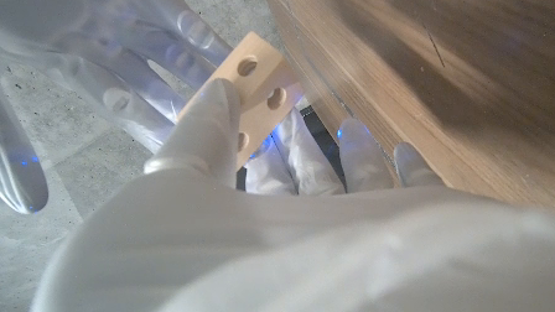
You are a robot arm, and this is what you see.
Prompt: nearer the camera? the point at (398,125) or the wooden block seen at (253,81)
Response: wooden block seen at (253,81)

Prompt: distance from the point at (398,125) to the wooden block seen at (253,81)? Answer in millimetres.
Response: 194

Prompt: From the camera, how far is the point at (77,135)? Answer in millimetres.
Response: 785

